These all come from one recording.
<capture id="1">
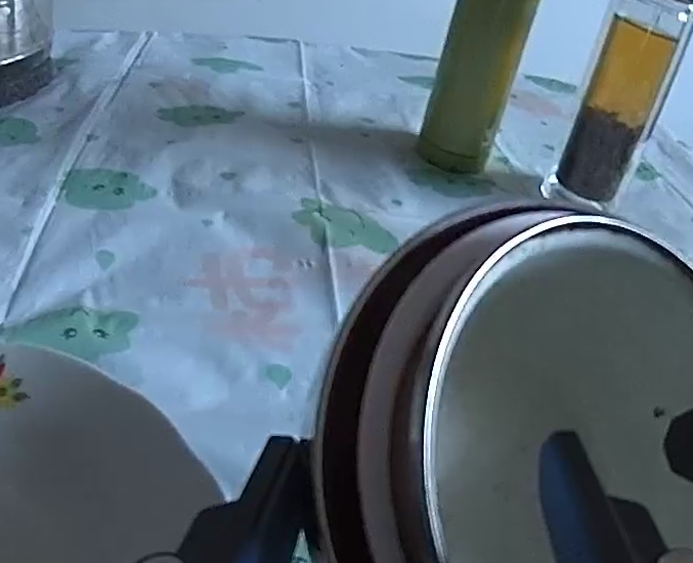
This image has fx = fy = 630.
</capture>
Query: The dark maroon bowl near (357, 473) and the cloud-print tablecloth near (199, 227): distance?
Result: 11.0 inches
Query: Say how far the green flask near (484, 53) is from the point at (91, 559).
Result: 15.7 inches
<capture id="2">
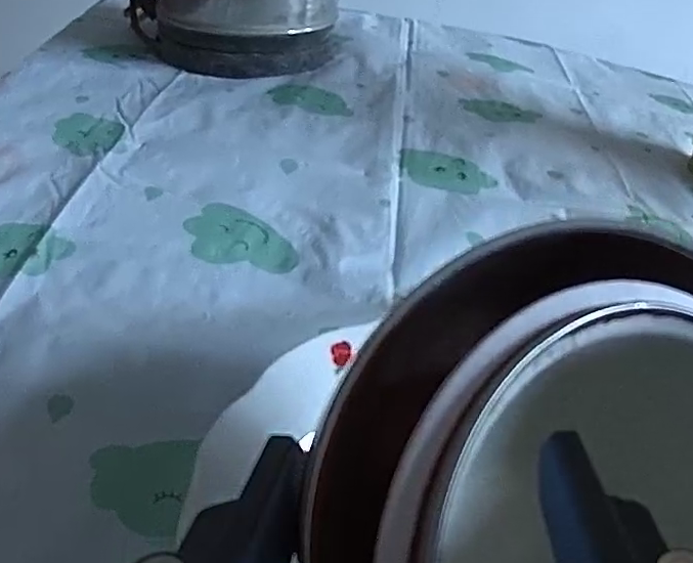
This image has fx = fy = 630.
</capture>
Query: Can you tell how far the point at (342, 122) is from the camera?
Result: 17.2 inches
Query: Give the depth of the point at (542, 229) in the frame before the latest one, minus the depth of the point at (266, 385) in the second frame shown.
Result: -2.5 inches
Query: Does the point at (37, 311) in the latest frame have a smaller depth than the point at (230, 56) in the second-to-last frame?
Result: yes
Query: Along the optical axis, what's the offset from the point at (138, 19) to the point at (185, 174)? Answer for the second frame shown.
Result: -6.4 inches
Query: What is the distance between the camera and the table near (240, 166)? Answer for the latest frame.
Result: 14.9 inches
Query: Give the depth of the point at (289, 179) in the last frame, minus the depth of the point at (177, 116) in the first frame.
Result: -3.8 inches
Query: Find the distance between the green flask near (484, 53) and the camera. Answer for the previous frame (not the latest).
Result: 16.8 inches
